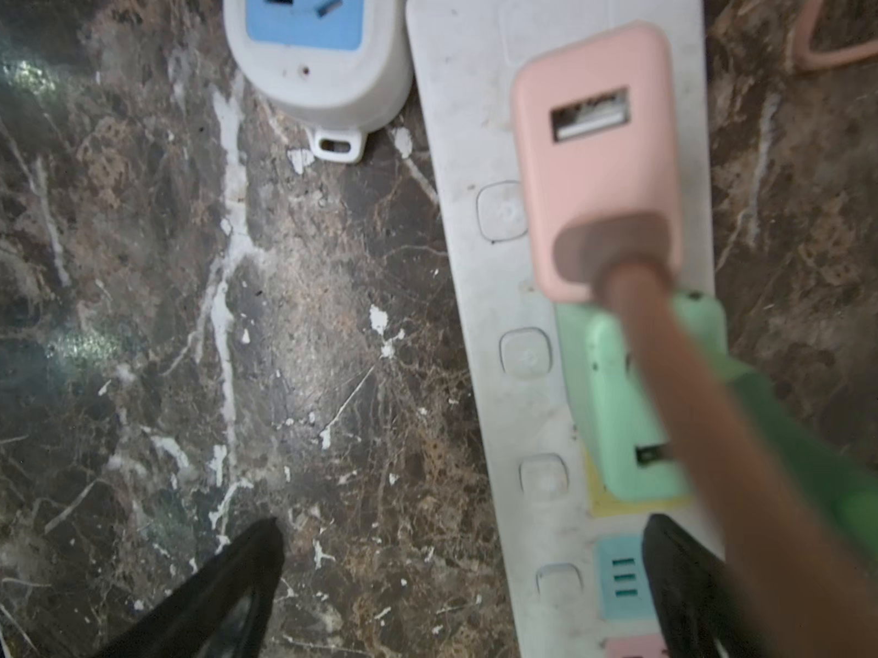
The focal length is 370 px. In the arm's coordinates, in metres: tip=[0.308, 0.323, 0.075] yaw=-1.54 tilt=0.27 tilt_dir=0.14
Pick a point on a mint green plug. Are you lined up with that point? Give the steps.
Mint green plug: pixel (636, 421)
Where the gripper would land: (466, 423)
Gap right in the image ~ 0.033 m
Gap up in the image ~ 0.038 m
Image right, in the arm's axes = (cos(yaw), sin(yaw)) = (cos(-1.54), sin(-1.54)) = (0.031, -1.000)
Image up, in the arm's axes = (-sin(yaw), cos(yaw)) = (1.000, 0.031)
Move = gap right * image right + gap up * image up = 0.033 * (0.031, -1.000) + 0.038 * (1.000, 0.031) = (0.039, -0.032) m
New position = tip + move = (0.308, 0.323) + (0.039, -0.032) = (0.347, 0.291) m
Length of the move = sqrt(0.039**2 + (-0.032)**2) = 0.050 m
Lined up (within 0.02 m)? 0.050 >= 0.02, so no
